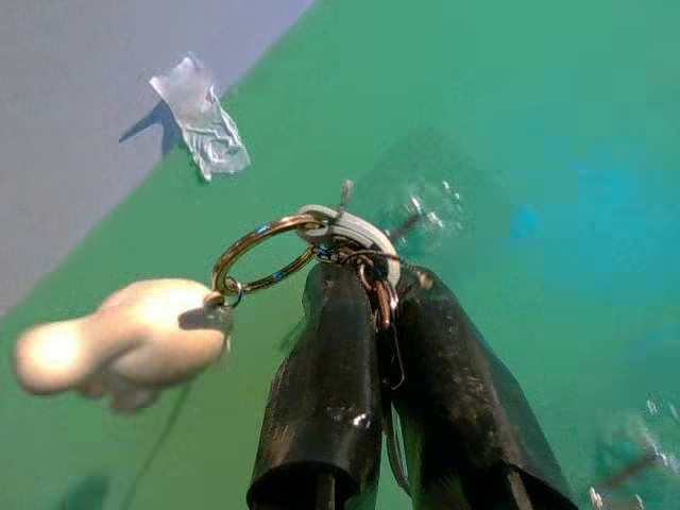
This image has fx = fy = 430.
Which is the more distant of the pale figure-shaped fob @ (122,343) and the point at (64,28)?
point at (64,28)
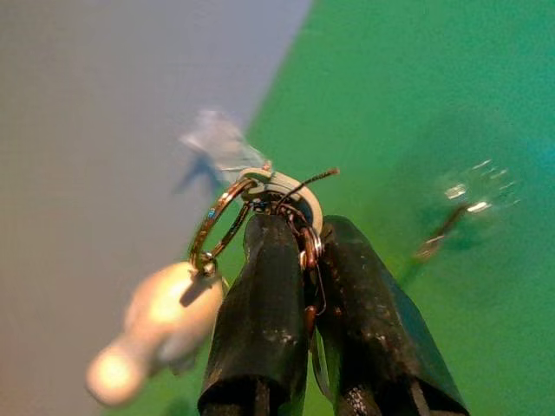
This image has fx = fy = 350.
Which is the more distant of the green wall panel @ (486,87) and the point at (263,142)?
point at (263,142)
